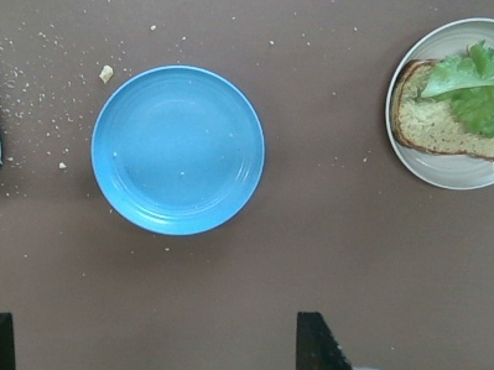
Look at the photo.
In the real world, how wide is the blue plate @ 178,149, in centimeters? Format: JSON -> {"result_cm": 19.7}
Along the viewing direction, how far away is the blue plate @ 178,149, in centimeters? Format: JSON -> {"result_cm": 56.6}
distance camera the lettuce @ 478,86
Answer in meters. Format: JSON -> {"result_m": 0.521}
